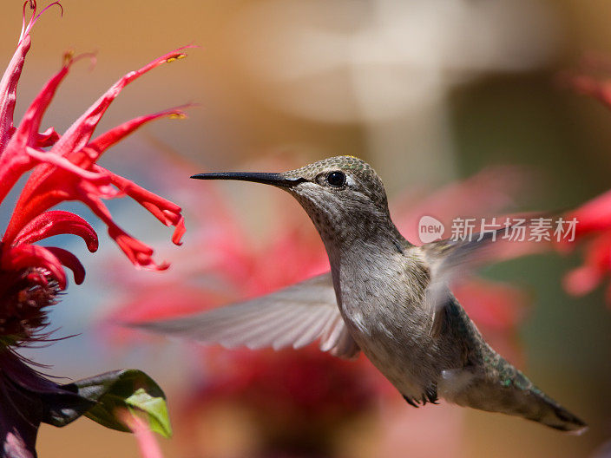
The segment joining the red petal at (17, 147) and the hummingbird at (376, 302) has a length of 80 mm.
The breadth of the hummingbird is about 28 mm.
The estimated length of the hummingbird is 97 mm.
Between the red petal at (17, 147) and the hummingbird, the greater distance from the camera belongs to the hummingbird.
